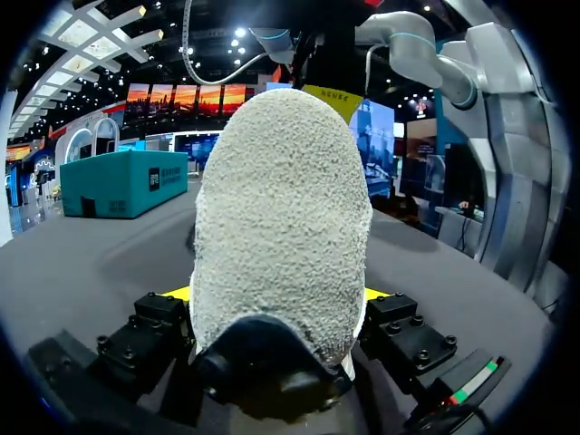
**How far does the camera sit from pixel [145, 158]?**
about 32.7 cm

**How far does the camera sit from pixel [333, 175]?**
about 4.8 cm

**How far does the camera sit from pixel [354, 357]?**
about 9.0 cm

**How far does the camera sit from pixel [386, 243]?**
about 27.8 cm

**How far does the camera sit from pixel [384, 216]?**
about 46.1 cm

